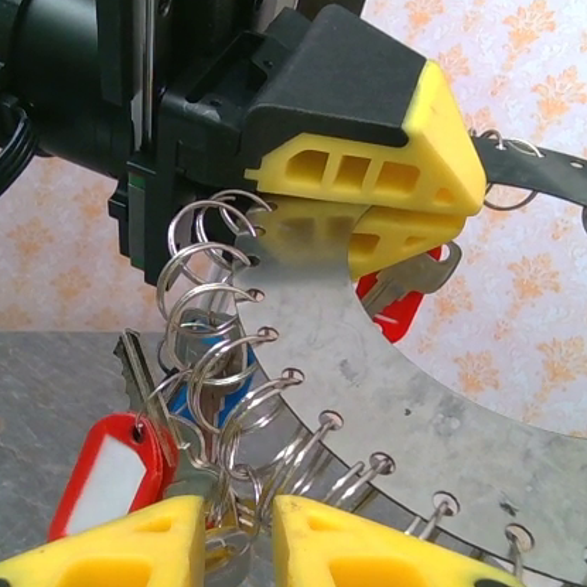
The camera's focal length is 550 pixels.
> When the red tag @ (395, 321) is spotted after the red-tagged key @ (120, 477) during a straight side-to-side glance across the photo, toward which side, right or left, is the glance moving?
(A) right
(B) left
A
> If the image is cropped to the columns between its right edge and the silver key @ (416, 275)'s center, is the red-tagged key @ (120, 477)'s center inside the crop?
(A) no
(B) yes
A
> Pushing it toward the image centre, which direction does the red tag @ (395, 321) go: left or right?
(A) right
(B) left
B
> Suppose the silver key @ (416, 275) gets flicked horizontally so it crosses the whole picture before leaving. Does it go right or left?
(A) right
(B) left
B
